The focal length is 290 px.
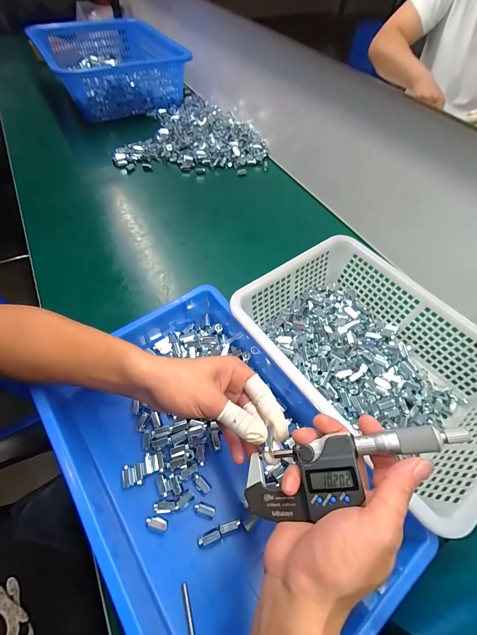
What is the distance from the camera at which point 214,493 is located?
31.6cm

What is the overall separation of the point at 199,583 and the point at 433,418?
32.5cm

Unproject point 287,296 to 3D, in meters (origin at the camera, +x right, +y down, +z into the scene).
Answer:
(0.073, -0.032, 0.432)

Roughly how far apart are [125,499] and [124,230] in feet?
1.485

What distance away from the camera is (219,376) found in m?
0.258

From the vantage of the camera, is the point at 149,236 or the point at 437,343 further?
the point at 149,236

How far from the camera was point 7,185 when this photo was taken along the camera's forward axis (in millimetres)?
1182

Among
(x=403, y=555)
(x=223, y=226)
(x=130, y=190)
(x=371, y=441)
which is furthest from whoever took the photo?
(x=130, y=190)

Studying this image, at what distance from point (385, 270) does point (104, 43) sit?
1.172 meters

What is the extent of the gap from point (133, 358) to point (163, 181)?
536 mm

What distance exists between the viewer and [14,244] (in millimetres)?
1416

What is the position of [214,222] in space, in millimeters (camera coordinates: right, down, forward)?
(-51, -201, 608)

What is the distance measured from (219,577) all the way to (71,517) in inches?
11.01

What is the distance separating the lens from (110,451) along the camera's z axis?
333mm

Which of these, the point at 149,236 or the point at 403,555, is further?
the point at 149,236

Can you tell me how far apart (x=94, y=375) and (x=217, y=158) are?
0.603 m

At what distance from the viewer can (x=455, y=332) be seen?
0.369m

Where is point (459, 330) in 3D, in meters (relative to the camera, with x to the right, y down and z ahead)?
(0.281, 0.016, 0.364)

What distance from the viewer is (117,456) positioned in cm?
32.8

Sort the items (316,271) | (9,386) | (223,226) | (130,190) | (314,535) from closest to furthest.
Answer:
(314,535), (316,271), (223,226), (130,190), (9,386)

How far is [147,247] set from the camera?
1.750ft

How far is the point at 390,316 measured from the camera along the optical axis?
16.77 inches

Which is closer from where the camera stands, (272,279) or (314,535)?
(314,535)
